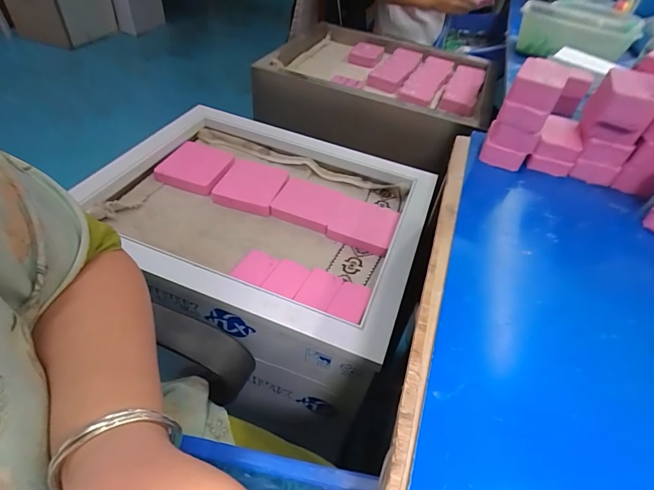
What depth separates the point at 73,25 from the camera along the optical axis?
2.124 meters

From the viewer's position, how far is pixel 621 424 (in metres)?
0.232

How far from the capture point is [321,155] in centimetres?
70.2

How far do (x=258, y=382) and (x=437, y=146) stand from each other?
1.926 ft

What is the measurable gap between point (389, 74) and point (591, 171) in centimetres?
66.6

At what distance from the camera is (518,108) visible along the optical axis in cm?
37.9

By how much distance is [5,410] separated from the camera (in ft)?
0.580

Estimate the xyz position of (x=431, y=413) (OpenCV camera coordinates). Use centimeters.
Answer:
(6.3, 10.2, 22.5)

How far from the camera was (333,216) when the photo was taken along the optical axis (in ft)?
1.951

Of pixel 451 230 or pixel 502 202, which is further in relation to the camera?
pixel 502 202

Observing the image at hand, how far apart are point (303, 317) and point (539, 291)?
25.3 cm

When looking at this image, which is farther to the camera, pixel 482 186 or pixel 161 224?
pixel 161 224

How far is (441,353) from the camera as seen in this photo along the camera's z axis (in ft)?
0.832

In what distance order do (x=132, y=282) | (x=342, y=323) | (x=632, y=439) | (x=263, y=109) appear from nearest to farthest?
(x=632, y=439)
(x=132, y=282)
(x=342, y=323)
(x=263, y=109)

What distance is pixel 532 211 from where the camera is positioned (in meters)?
0.375

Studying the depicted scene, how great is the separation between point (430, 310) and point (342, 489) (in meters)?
0.138

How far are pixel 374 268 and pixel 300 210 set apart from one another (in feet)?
0.496

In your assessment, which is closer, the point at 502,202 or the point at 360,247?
the point at 502,202

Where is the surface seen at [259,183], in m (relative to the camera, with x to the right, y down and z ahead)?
(-0.115, -0.105, 0.633)

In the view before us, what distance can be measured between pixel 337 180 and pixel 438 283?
44.0 cm

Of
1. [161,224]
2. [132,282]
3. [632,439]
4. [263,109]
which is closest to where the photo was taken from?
[632,439]

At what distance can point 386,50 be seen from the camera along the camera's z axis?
99.3 centimetres

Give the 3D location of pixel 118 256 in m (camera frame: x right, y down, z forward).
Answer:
(-0.174, 0.009, 0.310)
